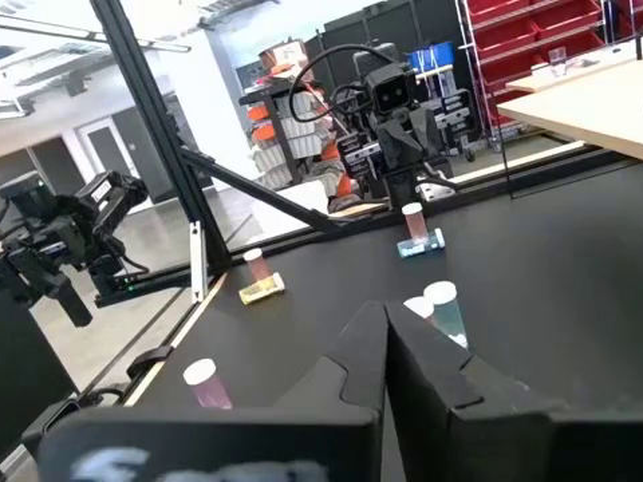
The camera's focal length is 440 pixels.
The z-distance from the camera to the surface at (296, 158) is 2830 millimeters.
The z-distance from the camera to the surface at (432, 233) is 636 millimeters.
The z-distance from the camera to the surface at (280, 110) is 2754 millimeters.
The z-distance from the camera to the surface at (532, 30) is 3964 millimeters.
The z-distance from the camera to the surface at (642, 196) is 529 millimeters.
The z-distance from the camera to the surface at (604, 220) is 503 millimeters.
